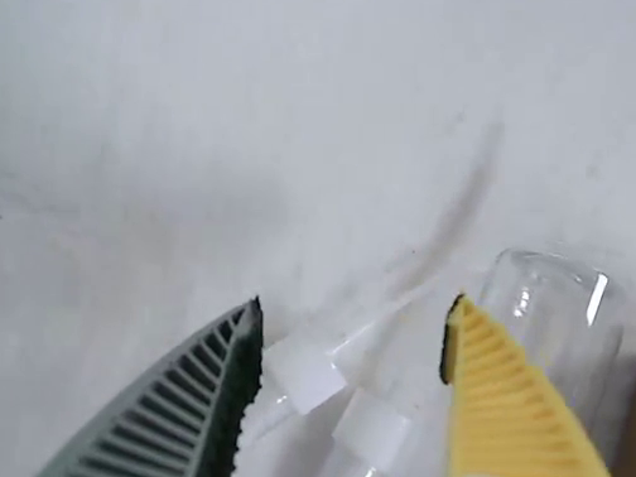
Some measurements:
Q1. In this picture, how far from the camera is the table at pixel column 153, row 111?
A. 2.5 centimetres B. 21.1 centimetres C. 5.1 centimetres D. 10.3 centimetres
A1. B.

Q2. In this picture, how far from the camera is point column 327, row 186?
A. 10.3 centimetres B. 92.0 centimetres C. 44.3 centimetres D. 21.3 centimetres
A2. D.

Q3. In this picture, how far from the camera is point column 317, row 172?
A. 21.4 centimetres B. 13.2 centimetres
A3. A.

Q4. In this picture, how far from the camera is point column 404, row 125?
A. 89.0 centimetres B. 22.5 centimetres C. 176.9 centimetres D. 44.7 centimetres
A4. B.

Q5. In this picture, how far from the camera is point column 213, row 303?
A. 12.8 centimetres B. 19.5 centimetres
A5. B.

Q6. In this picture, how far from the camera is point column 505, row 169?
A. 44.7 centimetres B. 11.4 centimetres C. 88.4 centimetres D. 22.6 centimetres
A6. D.

